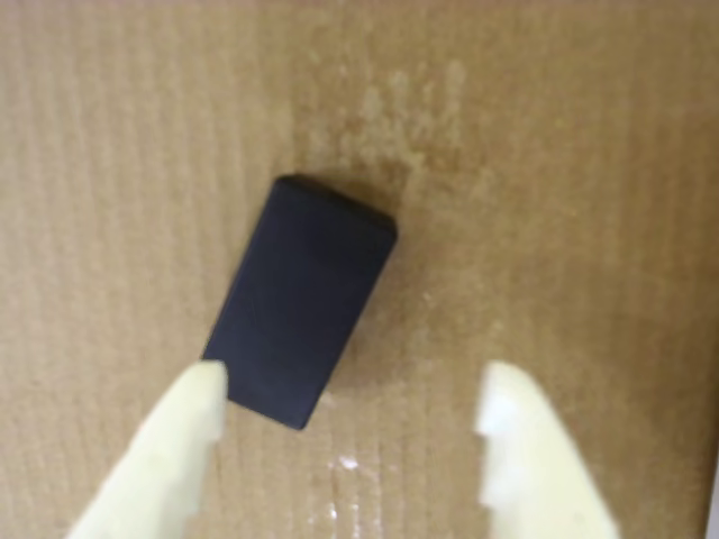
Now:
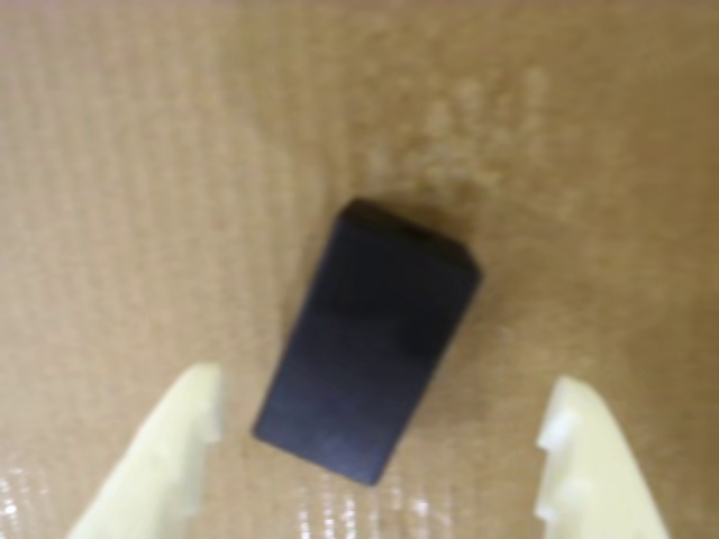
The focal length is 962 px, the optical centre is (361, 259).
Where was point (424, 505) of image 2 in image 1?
[354, 463]
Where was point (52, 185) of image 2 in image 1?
[23, 157]
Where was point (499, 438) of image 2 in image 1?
[422, 398]
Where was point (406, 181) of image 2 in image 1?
[343, 158]
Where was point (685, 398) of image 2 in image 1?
[584, 359]
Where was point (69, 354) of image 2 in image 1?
[29, 317]
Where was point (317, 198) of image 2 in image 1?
[264, 173]
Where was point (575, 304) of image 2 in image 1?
[489, 274]
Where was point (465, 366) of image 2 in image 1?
[393, 330]
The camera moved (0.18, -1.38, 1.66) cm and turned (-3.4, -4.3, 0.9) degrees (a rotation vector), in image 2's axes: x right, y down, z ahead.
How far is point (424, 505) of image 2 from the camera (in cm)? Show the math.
In image 1: (354, 463)
Lens distortion: small
Corrected for the turn = (354, 463) rotated by (3.4, 4.3, -0.9) degrees = (429, 404)
Parallax in y = 404 - 505 = -101 px
Pixels from centre = 404 - 259 = 145 px
Depth = (focal length · move down - pixels from centre · move ahead) / parallax = (962 · (-1.38) - 145 · 1.66) / (-101) = (-1327.56 - 240.7) / (-101) = -1568.26 / (-101) = 15.5 cm
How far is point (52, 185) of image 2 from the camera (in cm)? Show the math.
In image 1: (23, 157)
Lens distortion: small
Corrected for the turn = (23, 157) rotated by (3.4, 4.3, -0.9) degrees = (98, 107)
Parallax in y = 107 - 185 = -78 px
Pixels from centre = 107 - 259 = -152 px
Depth = (focal length · move down - pixels from centre · move ahead) / parallax = (962 · (-1.38) - (-152) · 1.66) / (-78) = (-1327.56 - (-252.32)) / (-78) = -1075.24 / (-78) = 13.8 cm
